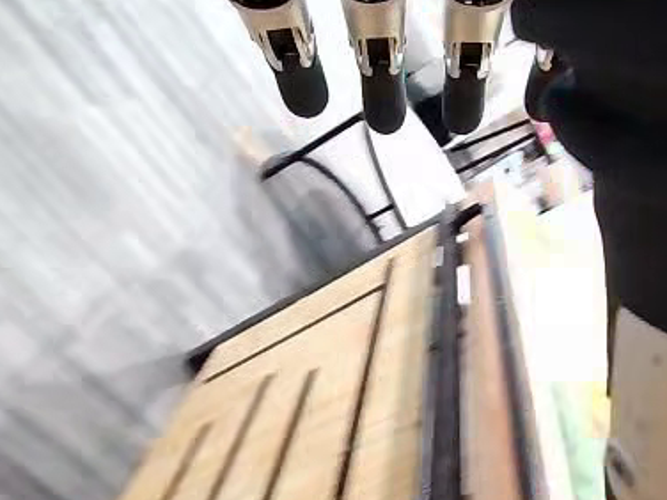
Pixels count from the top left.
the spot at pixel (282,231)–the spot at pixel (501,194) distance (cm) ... 86.7
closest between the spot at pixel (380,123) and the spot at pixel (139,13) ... spot at pixel (380,123)
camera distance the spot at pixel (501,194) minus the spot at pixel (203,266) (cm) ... -46.9
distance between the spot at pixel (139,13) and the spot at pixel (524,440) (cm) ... 142.1
